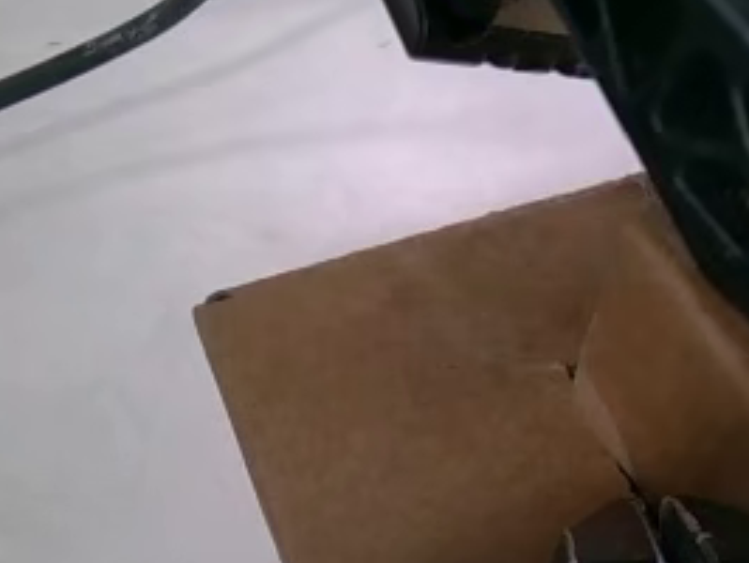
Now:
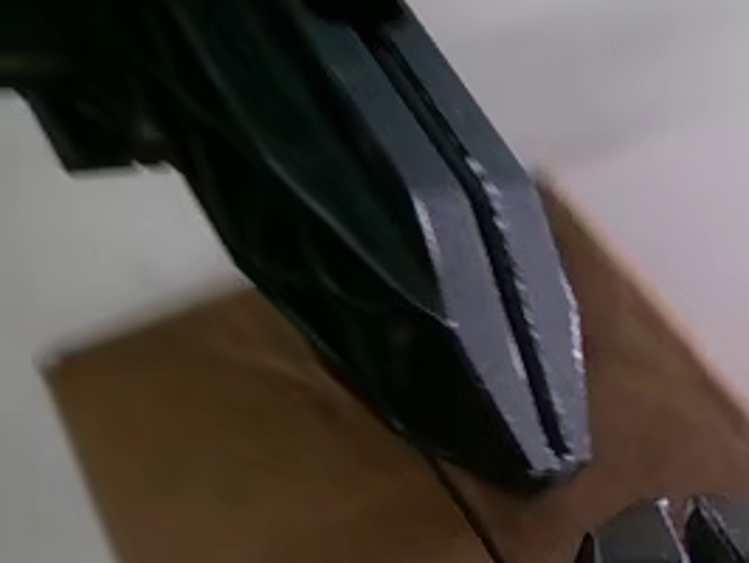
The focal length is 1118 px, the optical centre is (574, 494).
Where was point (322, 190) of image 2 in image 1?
moved
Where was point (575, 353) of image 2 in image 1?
moved
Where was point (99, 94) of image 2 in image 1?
moved
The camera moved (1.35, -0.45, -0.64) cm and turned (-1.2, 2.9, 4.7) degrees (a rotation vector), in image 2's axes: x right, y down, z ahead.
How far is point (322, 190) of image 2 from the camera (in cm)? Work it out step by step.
Same point in image 1: it moved, so can't triangulate
Estimated depth ≈ 11.3 cm
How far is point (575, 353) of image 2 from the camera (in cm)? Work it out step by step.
Same point in image 1: it moved, so can't triangulate
Estimated depth ≈ 12.1 cm
